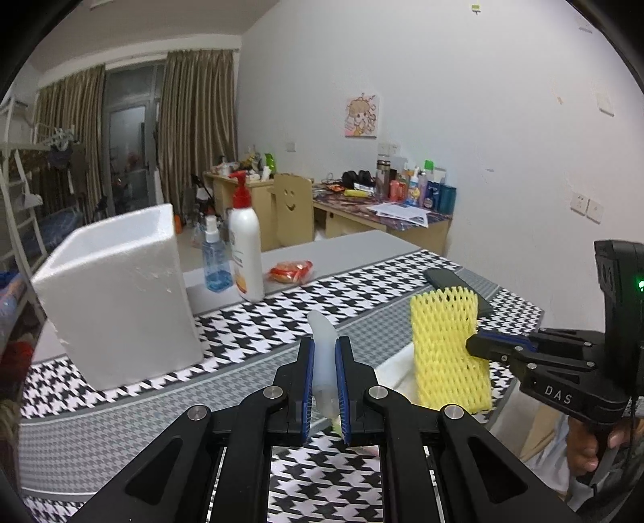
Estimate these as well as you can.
Q1. How far away does point (482, 218) sit from the point where this was shot?
a. 2.3 ft
b. 3.3 ft
A1. b

Q2. how far away is point (374, 150) from the camera in this shot
a. 4.6 ft
b. 6.7 ft
c. 9.7 ft
d. 14.1 ft
A2. a

Q3. Camera-to-point (370, 168) range?
a. 4.9 ft
b. 8.0 ft
c. 3.0 ft
A3. a

Q4. Which one is farther, camera-wise: point (452, 240) or point (209, 122)?
a. point (452, 240)
b. point (209, 122)
A4. b

Q5. is point (156, 261) nearer to camera compared to point (381, 122)
a. Yes
b. No
A5. a

